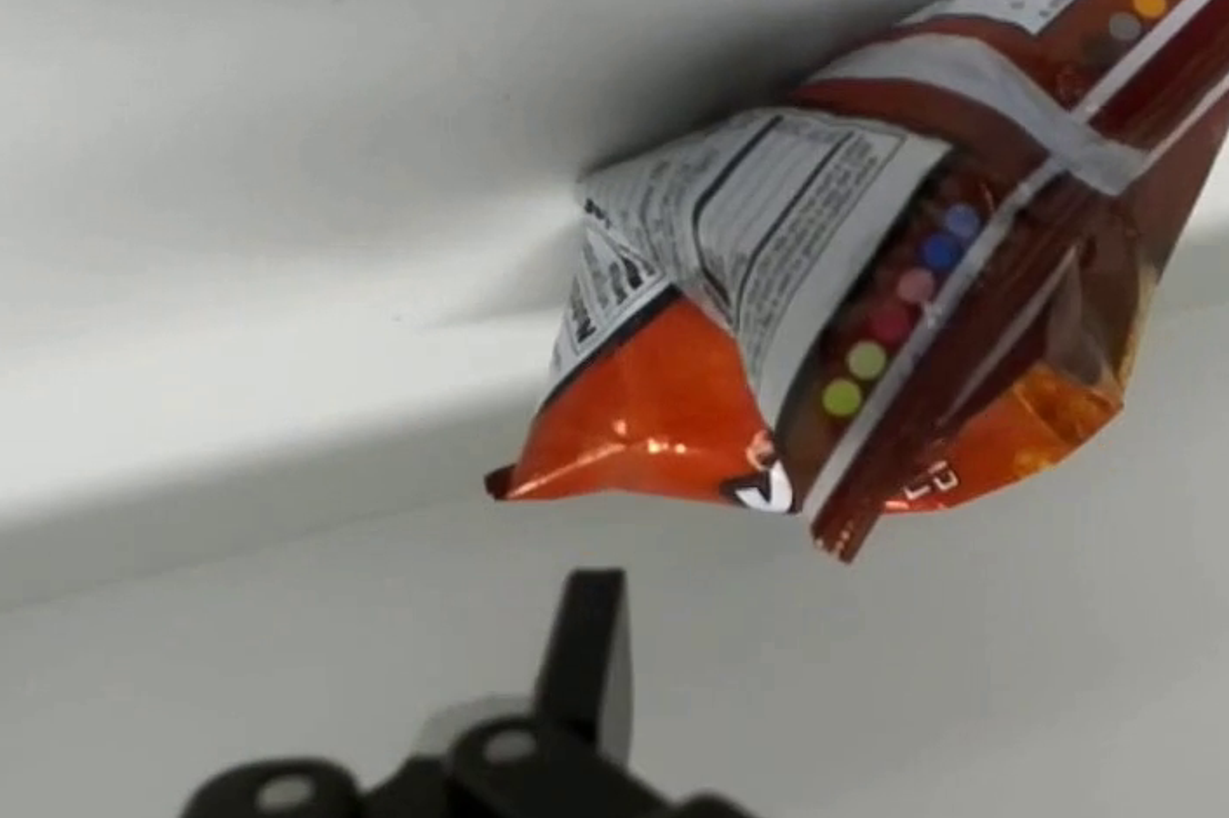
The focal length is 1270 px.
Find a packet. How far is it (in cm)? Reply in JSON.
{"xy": [904, 254], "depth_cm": 18.4}
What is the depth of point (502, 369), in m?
0.324
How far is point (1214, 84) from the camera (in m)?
0.195
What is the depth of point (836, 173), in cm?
19.5
